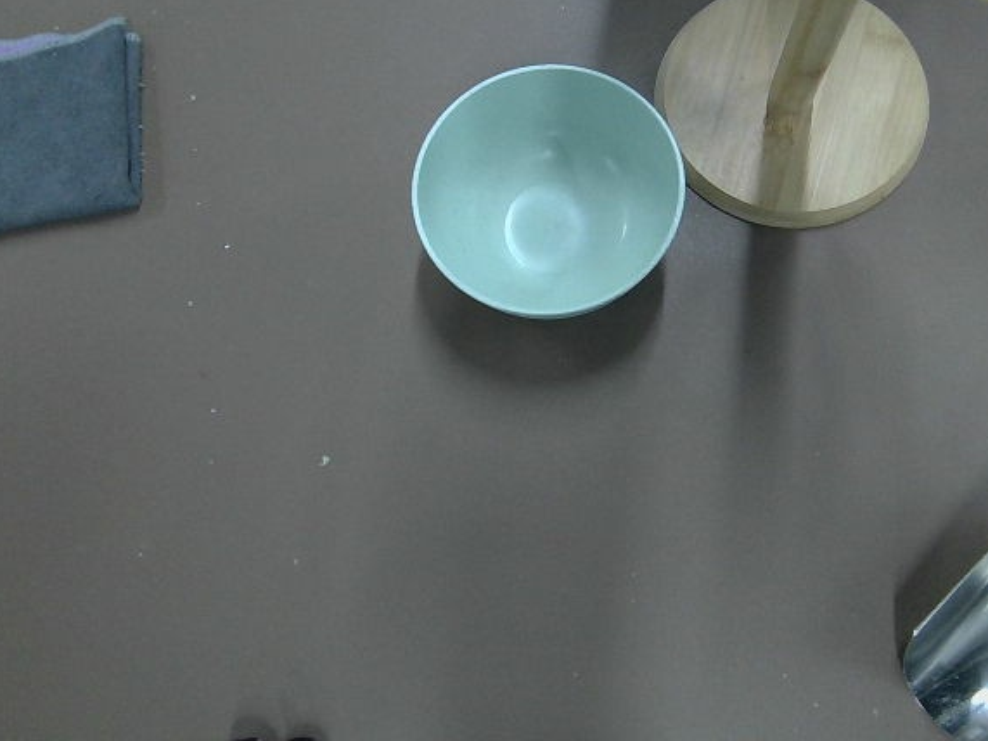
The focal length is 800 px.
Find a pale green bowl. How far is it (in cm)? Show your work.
Location: (549, 182)
Edges: (455, 283), (641, 97)
Span in pixels = √((641 - 455)² + (283 - 97)²) = 263 px
Actual span ≈ 13.1 cm
Distance = focal length · actual span / span in pixels = 800 · 13.1 / 263 = 39.8 cm
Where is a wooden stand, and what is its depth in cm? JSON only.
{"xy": [791, 90], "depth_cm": 41.8}
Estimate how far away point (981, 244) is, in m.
0.426
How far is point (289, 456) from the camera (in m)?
0.420
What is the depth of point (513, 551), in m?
0.400
